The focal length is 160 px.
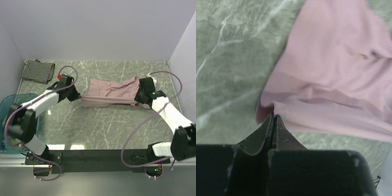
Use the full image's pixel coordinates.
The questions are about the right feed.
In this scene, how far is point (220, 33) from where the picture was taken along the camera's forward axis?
0.169 meters

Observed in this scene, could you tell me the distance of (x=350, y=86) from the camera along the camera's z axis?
0.328 metres

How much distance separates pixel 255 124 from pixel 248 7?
15.5cm

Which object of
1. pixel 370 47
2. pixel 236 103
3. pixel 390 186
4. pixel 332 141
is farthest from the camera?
pixel 390 186

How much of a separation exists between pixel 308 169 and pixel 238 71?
186 mm

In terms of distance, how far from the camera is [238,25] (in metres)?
0.177

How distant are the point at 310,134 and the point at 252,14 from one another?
0.237m

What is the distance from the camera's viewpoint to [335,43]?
0.268m

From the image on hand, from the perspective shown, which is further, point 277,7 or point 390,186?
point 390,186

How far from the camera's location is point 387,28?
1.055 ft

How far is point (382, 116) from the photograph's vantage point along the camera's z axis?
1.345 ft

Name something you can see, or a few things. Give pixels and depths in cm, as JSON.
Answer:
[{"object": "cloth", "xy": [335, 73], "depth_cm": 28.9}]

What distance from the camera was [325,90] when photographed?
0.288 metres

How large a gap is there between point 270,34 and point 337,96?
172 mm

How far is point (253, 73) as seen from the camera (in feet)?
0.683

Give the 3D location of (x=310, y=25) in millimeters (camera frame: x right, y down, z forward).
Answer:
(23, -105, 233)

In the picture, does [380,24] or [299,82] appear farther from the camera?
[380,24]

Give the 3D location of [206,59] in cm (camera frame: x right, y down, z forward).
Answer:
(-9.7, -4.3, 17.0)
